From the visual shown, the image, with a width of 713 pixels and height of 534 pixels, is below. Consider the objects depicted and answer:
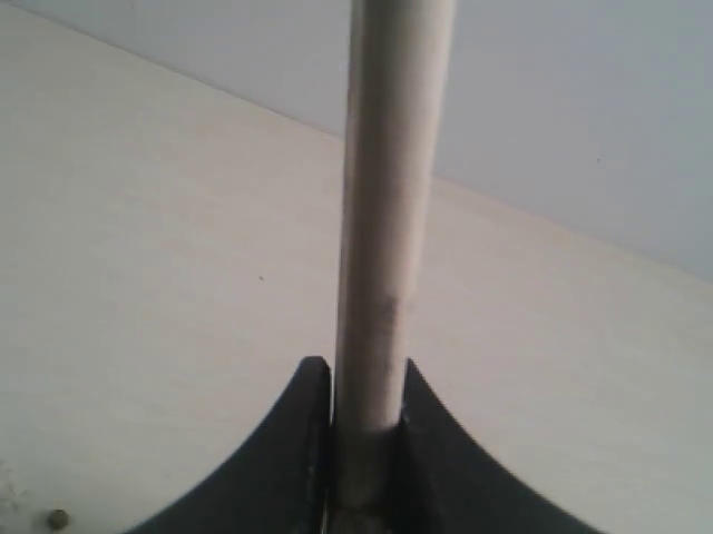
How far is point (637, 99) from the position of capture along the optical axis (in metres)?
0.493

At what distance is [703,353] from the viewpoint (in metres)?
0.492

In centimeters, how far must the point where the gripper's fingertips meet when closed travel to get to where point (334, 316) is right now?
24.3

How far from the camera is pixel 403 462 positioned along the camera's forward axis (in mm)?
86

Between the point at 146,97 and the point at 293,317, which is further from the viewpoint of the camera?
the point at 146,97

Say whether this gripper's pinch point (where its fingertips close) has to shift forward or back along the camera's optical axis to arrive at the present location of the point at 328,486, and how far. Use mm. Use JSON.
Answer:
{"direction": "back", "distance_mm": 25}

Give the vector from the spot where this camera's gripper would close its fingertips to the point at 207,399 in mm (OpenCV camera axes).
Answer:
(-77, 45, 162)

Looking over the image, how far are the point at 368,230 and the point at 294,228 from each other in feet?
1.152

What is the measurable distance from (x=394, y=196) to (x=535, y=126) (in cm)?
49.5

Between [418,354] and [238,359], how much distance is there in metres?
0.121

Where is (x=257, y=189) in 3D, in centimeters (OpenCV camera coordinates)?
(-7.8, -4.5, 44.0)

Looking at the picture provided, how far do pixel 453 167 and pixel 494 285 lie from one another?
0.154 m

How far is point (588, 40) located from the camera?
468 millimetres

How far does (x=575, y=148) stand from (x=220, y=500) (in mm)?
531

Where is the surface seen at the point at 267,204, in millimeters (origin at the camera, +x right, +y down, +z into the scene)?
(-68, -33, 431)

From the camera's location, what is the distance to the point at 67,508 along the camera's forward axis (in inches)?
8.80

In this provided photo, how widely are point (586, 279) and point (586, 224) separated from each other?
86 mm

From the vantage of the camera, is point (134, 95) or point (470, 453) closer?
point (470, 453)

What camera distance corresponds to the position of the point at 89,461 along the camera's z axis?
0.241 metres

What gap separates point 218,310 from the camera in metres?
0.329

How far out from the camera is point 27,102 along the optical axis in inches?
16.45

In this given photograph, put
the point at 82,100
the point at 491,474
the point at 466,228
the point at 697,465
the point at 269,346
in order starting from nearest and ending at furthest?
the point at 491,474
the point at 269,346
the point at 697,465
the point at 82,100
the point at 466,228

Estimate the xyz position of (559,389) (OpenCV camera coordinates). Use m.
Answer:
(0.143, 0.101, 0.386)

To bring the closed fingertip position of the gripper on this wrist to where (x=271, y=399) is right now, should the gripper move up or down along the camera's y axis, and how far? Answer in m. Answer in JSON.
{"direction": "down", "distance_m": 0.049}

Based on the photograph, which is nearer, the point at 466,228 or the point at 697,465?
the point at 697,465

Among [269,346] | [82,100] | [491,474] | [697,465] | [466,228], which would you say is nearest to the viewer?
[491,474]

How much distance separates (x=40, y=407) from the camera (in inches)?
9.84
